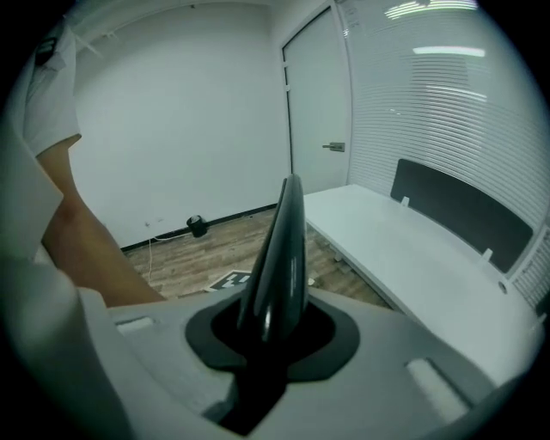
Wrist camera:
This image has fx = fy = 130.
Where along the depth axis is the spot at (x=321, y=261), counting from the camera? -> Roughly 1.22 m from the viewpoint.
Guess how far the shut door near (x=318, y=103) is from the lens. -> Looks like 0.92 m.
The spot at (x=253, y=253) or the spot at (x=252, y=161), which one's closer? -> The spot at (x=253, y=253), I think.
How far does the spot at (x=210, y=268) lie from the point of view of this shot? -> About 1.21 m from the camera.
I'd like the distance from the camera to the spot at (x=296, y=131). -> The depth is 1.36 m.
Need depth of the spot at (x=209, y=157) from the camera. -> The depth is 1.38 m.
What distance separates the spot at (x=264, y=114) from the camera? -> Roughly 1.34 m.
